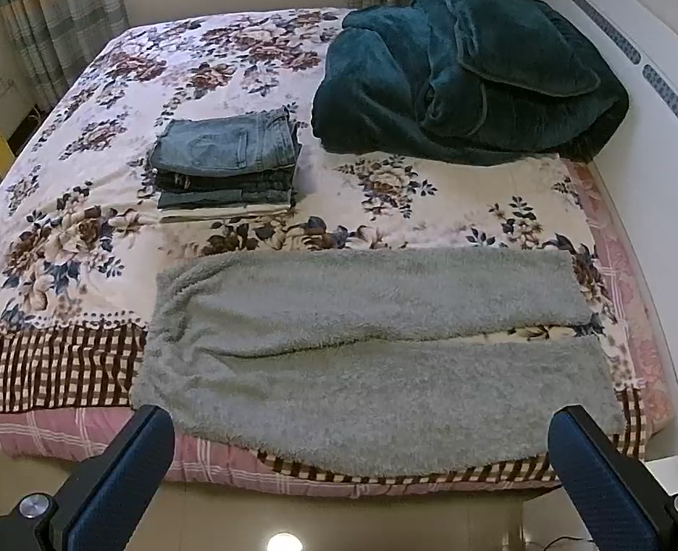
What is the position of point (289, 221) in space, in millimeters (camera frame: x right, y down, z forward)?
(-108, -117, 972)

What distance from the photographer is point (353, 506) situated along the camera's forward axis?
3.440 ft

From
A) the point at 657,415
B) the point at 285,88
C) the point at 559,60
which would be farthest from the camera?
the point at 285,88

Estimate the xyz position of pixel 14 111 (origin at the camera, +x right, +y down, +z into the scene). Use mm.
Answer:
(-1915, -978, 1990)

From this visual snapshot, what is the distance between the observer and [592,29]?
1.080 m

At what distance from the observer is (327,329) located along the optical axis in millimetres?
772

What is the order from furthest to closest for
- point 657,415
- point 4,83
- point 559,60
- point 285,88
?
point 4,83 > point 285,88 > point 559,60 > point 657,415

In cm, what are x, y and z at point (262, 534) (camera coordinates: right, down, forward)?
(-20.1, 66.3, 100.2)

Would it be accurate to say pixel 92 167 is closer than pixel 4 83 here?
Yes

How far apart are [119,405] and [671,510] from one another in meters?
0.821

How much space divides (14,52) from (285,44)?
1.821m

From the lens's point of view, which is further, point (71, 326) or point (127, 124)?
point (127, 124)

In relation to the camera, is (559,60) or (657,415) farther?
(559,60)

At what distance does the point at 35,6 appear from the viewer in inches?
63.66

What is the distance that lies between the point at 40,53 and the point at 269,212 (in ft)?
6.769

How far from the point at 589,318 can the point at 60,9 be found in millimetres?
2593

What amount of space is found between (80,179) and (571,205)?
1.307 m

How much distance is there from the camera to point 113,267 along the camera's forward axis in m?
0.903

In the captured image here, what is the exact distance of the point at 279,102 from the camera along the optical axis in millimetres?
1229

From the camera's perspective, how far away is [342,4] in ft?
5.843

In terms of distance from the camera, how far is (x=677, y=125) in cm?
76.2

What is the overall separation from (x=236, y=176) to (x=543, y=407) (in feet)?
2.478

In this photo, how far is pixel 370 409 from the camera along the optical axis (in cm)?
69.9
